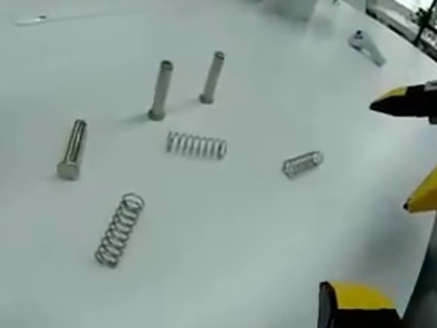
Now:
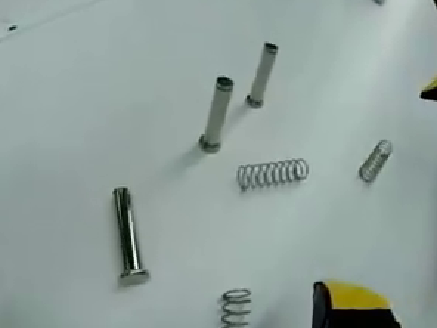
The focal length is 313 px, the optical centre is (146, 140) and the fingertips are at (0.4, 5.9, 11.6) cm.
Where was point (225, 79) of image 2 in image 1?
[168, 62]
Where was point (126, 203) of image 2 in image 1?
[80, 129]
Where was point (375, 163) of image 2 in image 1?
[302, 164]
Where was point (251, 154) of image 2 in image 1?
[187, 130]
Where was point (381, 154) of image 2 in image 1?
[311, 161]
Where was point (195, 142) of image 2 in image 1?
[145, 112]
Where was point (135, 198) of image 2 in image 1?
[87, 128]
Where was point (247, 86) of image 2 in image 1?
[200, 86]
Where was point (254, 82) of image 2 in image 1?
[206, 83]
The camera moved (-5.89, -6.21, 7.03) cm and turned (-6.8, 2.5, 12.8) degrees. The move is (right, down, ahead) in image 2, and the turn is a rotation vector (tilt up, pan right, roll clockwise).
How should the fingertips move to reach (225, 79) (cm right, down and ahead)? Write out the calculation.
In image 1: (168, 62)
Lens distortion: small
With the camera's turn undone = (168, 62) rotated by (6.8, -2.5, -12.8) degrees = (132, 20)
Shift in x = 132 - 225 = -93 px
Pixels from centre = 132 - 146 = -14 px
Depth = (focal length * move right - pixels from centre * move ahead) / shift = (313 * (-5.89) - (-14) * 7.03) / (-93) = (-1843.57 - (-98.42)) / (-93) = -1745.15 / (-93) = 18.8 cm
Right of the camera ~ 4.9 cm
Down from the camera ~ -3.8 cm
Offset = (right, down, depth) - fingertips = (4.9, -3.8, 18.8) - (0.4, 5.9, 11.6) = (4.5, -9.7, 7.2) cm
Between the fingers? no
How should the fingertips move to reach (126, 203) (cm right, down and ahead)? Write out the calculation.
In image 1: (80, 129)
Lens distortion: small
With the camera's turn undone = (80, 129) rotated by (6.8, -2.5, -12.8) degrees = (60, 108)
Shift in y = 108 - 203 = -95 px
Pixels from centre = 108 - 140 = -32 px
Depth = (focal length * move down - pixels from centre * move ahead) / shift = (313 * (-6.21) - (-32) * 7.03) / (-95) = (-1943.73 - (-224.96)) / (-95) = -1718.77 / (-95) = 18.1 cm
Right of the camera = (x - centre x) * depth / focal length = (126 - 146) * 18.1 / 313 = -1.2 cm
Down from the camera = (y - centre y) * depth / focal length = (203 - 140) * 18.1 / 313 = 3.6 cm
Offset = (right, down, depth) - fingertips = (-1.2, 3.6, 18.1) - (0.4, 5.9, 11.6) = (-1.6, -2.3, 6.5) cm
Between the fingers? no
